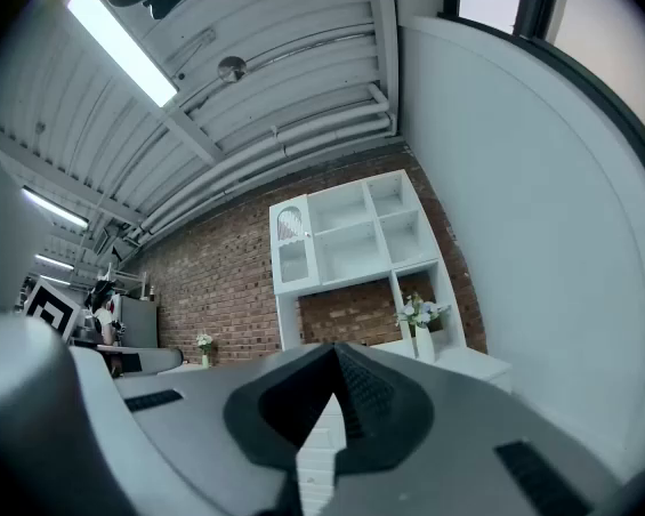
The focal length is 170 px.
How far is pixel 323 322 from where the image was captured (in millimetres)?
1206

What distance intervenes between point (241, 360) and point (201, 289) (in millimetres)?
871

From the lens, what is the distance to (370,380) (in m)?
0.066

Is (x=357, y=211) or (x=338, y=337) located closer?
(x=338, y=337)

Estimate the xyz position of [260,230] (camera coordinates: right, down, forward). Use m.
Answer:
(-0.591, -0.267, 1.603)

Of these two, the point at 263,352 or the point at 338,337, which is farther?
the point at 263,352

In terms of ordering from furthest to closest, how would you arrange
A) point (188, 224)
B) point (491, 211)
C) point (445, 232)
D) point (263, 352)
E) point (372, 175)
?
point (188, 224) > point (372, 175) > point (263, 352) > point (445, 232) > point (491, 211)

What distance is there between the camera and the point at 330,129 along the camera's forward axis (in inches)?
53.74

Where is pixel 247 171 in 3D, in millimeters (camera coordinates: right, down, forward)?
(-747, -843, 1533)

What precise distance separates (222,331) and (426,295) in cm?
173.5

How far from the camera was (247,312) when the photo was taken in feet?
4.612

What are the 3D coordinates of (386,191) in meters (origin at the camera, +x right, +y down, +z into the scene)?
(0.470, -0.498, 1.182)

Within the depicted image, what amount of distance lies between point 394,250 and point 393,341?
24.62 inches

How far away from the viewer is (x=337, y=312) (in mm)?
1196

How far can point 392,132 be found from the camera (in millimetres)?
1323

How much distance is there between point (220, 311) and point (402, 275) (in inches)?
62.92

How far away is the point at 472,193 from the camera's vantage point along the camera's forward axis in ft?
2.605

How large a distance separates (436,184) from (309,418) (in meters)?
1.592

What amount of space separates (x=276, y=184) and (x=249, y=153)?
436 millimetres

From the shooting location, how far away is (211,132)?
1.377m

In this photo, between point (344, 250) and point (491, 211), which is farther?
point (344, 250)

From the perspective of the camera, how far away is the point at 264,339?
50.90 inches

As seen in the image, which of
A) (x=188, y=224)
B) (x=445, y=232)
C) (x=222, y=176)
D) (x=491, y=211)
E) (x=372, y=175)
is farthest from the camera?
(x=188, y=224)
